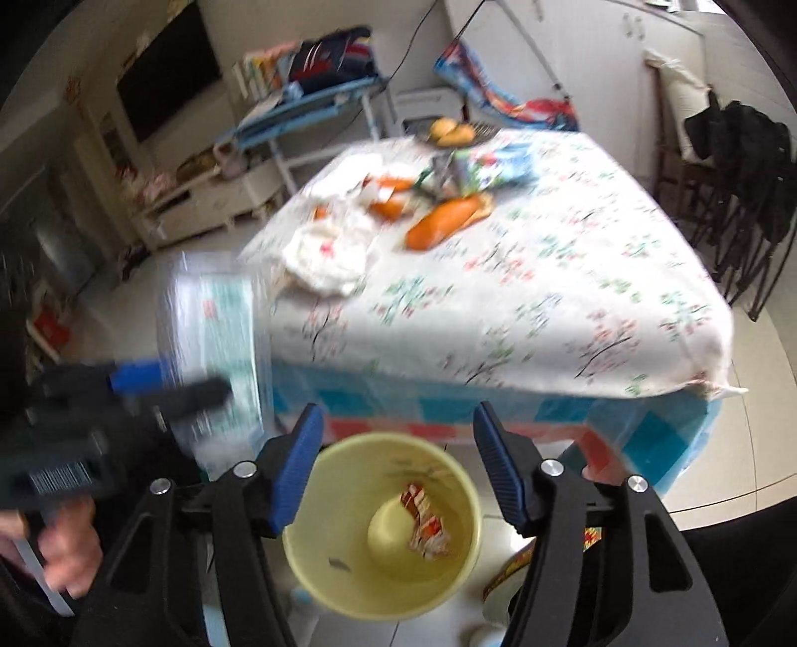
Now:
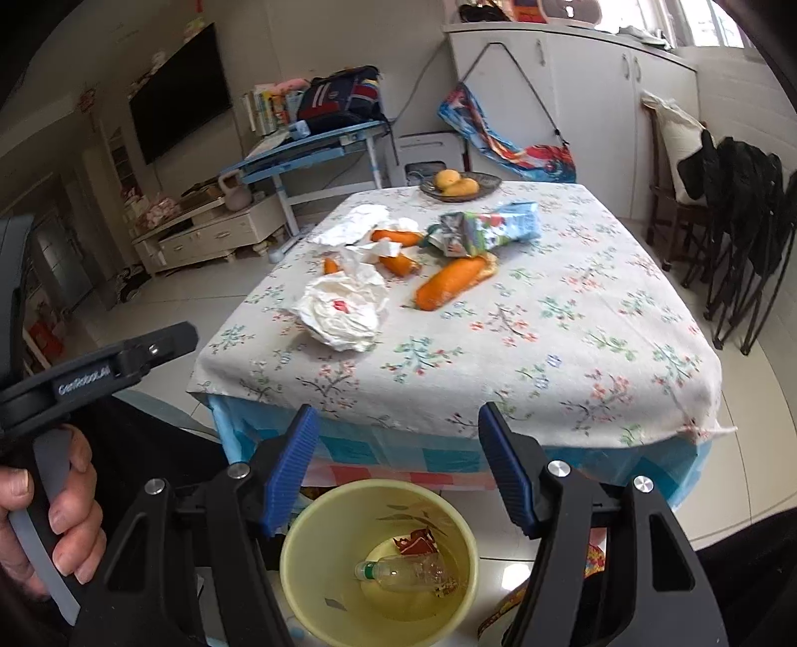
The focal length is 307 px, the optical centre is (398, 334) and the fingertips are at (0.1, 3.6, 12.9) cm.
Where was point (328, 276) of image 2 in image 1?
[315, 223]
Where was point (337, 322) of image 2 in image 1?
[322, 266]
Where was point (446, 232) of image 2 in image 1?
[437, 174]
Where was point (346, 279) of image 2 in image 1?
[333, 224]
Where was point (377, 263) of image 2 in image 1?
[368, 210]
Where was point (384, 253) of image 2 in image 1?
[374, 198]
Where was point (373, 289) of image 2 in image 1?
[362, 233]
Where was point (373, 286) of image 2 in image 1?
[362, 230]
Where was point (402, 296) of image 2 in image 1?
[393, 239]
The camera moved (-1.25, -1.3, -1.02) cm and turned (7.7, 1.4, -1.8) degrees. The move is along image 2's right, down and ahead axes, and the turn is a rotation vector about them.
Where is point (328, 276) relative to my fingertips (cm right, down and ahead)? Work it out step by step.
Match in image 1: (315, 223)
Lens distortion: too large to triangulate
Depth by eye: about 24.6 cm
Right of the camera: about -5.9 cm
Down from the camera: about -4.8 cm
From the fingertips = (right, down, depth) - fingertips = (-5.9, -4.8, 24.6) - (0.1, 3.6, 12.9) = (-6.0, -8.4, 11.7) cm
If I closed now, would that point be between the fingertips? no
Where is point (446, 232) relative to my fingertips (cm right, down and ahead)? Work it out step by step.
Match in image 1: (437, 174)
Lens distortion: too large to triangulate
Depth by eye: about 29.0 cm
Right of the camera: about 4.7 cm
Down from the camera: about -10.1 cm
From the fingertips = (right, down, depth) - fingertips = (4.7, -10.1, 29.0) - (0.1, 3.6, 12.9) = (4.6, -13.7, 16.1) cm
If I closed now, would that point be between the fingertips? no
